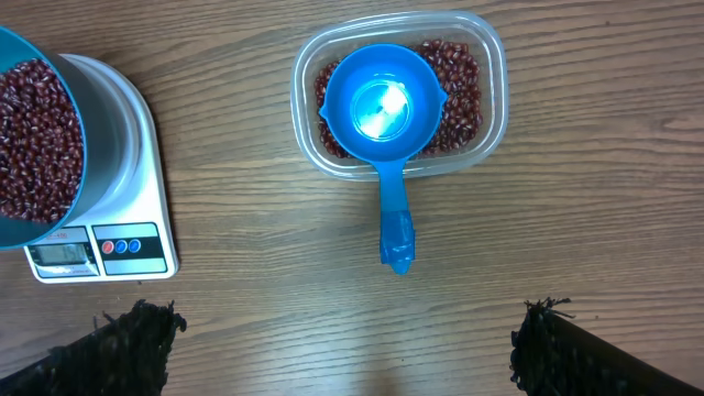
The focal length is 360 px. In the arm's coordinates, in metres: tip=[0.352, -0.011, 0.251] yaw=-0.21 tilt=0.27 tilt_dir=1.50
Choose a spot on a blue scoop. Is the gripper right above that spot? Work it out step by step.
Blue scoop: pixel (385, 94)
Going straight down, the gripper lands at: (360, 190)
Gap right in the picture ≈ 0.020 m
Gap up in the picture ≈ 0.087 m
Picture right, in the arm's axes = (cos(yaw), sin(yaw)) = (cos(-0.21), sin(-0.21)) = (0.978, -0.208)
Picture up, in the arm's axes = (-sin(yaw), cos(yaw)) = (0.208, 0.978)
Move = gap right × picture right + gap up × picture up = 0.020 × (0.978, -0.208) + 0.087 × (0.208, 0.978) = (0.038, 0.081) m
New position = tip + move = (0.352, -0.011) + (0.038, 0.081) = (0.390, 0.070) m
Length of the move = √(0.038² + 0.081²) = 0.089 m
Lined up (within 0.02 m)? 0.089 ≥ 0.02, so no
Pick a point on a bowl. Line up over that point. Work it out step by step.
Bowl: pixel (407, 28)
Going straight down, the gripper lands at: (360, 190)
Gap right in the picture ≈ 0.033 m
Gap up in the picture ≈ 0.131 m
Picture right, in the arm's axes = (cos(yaw), sin(yaw)) = (cos(-0.21), sin(-0.21)) = (0.978, -0.208)
Picture up, in the arm's axes = (-sin(yaw), cos(yaw)) = (0.208, 0.978)
Move = gap right × picture right + gap up × picture up = 0.033 × (0.978, -0.208) + 0.131 × (0.208, 0.978) = (0.060, 0.121) m
New position = tip + move = (0.352, -0.011) + (0.060, 0.121) = (0.412, 0.110) m
Length of the move = √(0.060² + 0.121²) = 0.135 m
Already lined up (within 0.02 m)? 0.135 ≥ 0.02, so no
